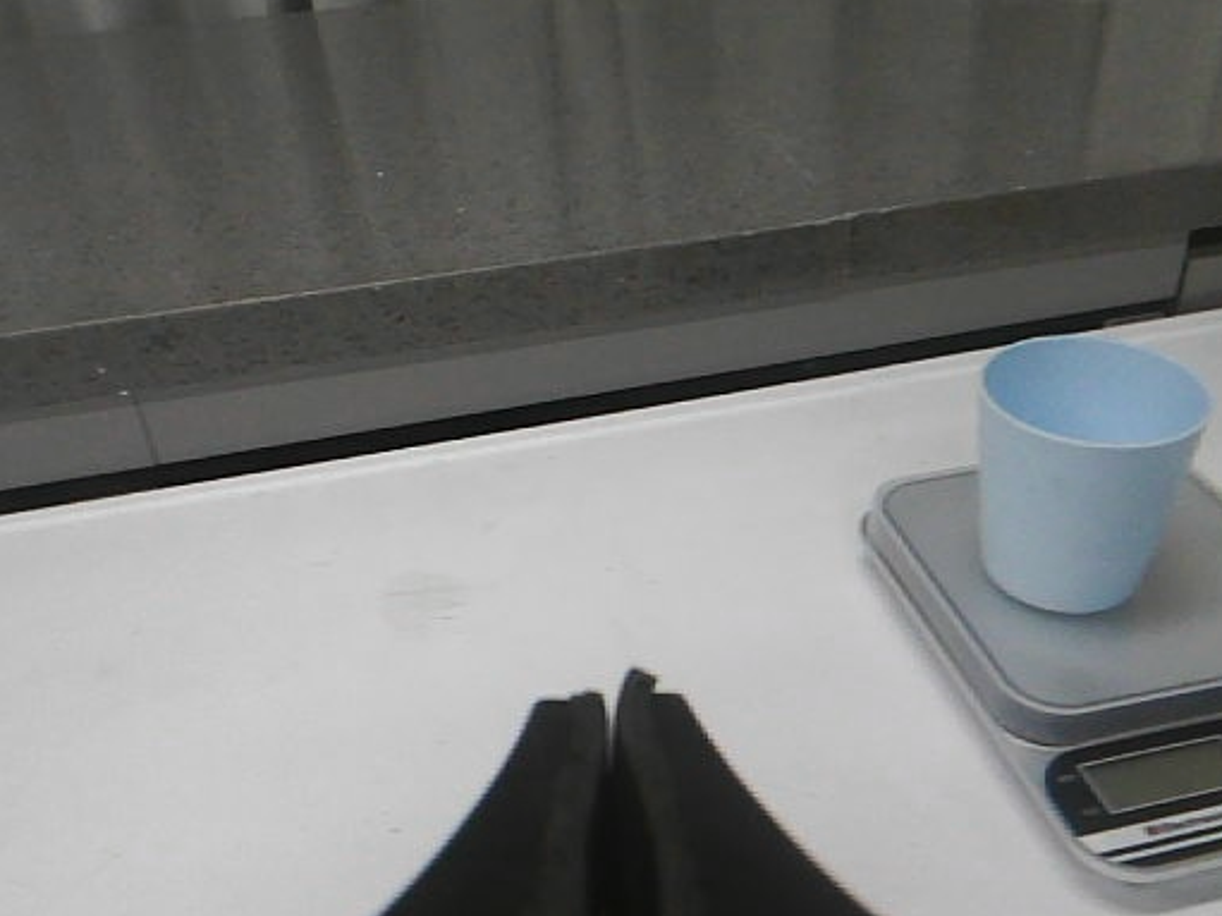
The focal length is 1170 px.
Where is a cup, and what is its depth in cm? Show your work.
Pixel: (1091, 529)
Opposite edges: (1017, 597), (1116, 343)
Size in the image = sqrt((1116 - 1017)**2 + (597 - 343)**2) = 273 px
Actual size ~ 10.1 cm
Distance from the camera = focal length * actual size / size in the image = 1170 * 10.1 / 273 = 43.3 cm
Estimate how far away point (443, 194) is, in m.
0.666
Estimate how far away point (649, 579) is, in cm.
52.9
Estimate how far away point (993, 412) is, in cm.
41.6
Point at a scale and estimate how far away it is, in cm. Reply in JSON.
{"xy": [1182, 728], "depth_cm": 41.3}
